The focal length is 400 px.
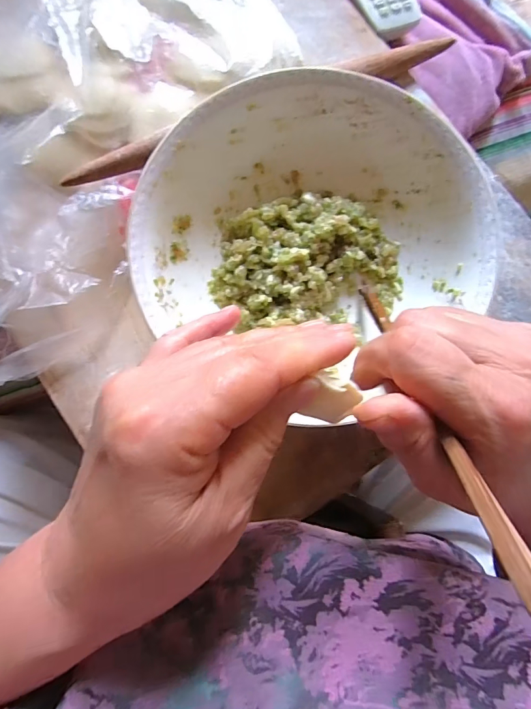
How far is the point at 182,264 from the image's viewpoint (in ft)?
0.90

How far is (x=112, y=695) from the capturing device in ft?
0.51

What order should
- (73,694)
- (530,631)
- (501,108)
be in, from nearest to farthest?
1. (73,694)
2. (530,631)
3. (501,108)

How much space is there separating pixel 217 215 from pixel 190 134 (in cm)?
5.6

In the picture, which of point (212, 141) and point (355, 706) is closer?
point (355, 706)

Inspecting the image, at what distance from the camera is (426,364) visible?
0.14 meters

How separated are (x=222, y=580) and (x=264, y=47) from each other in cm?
36.1

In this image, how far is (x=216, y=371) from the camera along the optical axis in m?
0.13

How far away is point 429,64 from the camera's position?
369 mm

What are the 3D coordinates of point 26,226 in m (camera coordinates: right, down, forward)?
(-0.178, -0.095, 0.296)

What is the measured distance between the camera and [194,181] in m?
0.27

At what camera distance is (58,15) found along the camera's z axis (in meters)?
0.29

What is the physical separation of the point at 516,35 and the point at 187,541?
0.52 metres

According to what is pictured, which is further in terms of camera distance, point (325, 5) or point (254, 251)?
point (325, 5)

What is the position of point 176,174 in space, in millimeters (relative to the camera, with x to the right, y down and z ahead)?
(-58, -117, 259)

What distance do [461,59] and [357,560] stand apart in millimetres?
437

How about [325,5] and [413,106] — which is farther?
[325,5]

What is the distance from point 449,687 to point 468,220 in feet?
0.81

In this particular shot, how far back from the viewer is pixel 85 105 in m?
0.28

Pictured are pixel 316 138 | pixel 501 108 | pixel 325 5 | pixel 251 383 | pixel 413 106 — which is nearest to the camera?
pixel 251 383

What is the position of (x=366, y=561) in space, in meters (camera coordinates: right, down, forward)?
(0.045, 0.091, 0.175)

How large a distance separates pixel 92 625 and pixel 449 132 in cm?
31.3

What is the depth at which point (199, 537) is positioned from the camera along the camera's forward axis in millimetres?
124
